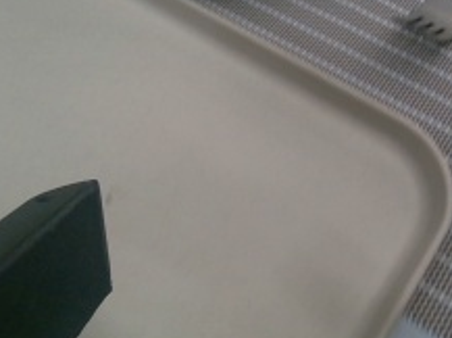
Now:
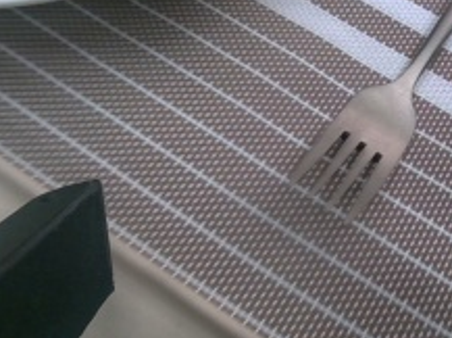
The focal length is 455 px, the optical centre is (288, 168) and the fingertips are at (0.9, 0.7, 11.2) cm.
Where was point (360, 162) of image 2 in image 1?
[429, 33]
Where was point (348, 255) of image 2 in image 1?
[427, 83]
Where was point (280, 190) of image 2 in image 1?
[381, 49]
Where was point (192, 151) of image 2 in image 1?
[324, 29]
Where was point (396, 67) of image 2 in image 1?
out of view
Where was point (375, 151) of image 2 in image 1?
[440, 27]
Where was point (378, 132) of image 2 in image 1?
[441, 19]
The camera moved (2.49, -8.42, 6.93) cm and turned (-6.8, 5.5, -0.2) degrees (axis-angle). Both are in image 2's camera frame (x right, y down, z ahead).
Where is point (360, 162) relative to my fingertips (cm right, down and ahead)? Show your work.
In image 1: (429, 33)
Lens distortion: small
Corrected for the turn = (429, 33) rotated by (6.8, -5.5, 0.2) degrees = (388, -23)
Parallax in y = -23 - 162 = -185 px
Pixels from centre = -23 - 168 = -191 px
Depth = (focal length × move down - pixels from centre × move ahead) / parallax = (455 × (-8.42) - (-191) × 6.93) / (-185) = (-3831.1 - (-1323.63)) / (-185) = -2507.47 / (-185) = 13.6 cm
Right of the camera = (x - centre x) × depth / focal length = (360 - 288) × 13.6 / 455 = 2.2 cm
Down from the camera = (y - centre y) × depth / focal length = (162 - 168) × 13.6 / 455 = -0.2 cm
From the fingertips = (right, down, depth) - fingertips = (2.2, -0.2, 13.6) - (0.9, 0.7, 11.2) = (1.3, -0.9, 2.4) cm
Is that point where the fingertips would close? no
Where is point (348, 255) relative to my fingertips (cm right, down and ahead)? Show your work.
In image 1: (427, 83)
Lens distortion: small
Corrected for the turn = (427, 83) rotated by (6.8, -5.5, 0.2) degrees = (384, 29)
Parallax in y = 29 - 255 = -226 px
Pixels from centre = 29 - 168 = -139 px
Depth = (focal length × move down - pixels from centre × move ahead) / parallax = (455 × (-8.42) - (-139) × 6.93) / (-226) = (-3831.1 - (-963.27)) / (-226) = -2867.83 / (-226) = 12.7 cm
Right of the camera = (x - centre x) × depth / focal length = (348 - 288) × 12.7 / 455 = 1.7 cm
Down from the camera = (y - centre y) × depth / focal length = (255 - 168) × 12.7 / 455 = 2.4 cm
From the fingertips = (right, down, depth) - fingertips = (1.7, 2.4, 12.7) - (0.9, 0.7, 11.2) = (0.8, 1.7, 1.5) cm
Is that point where the fingertips would close? no
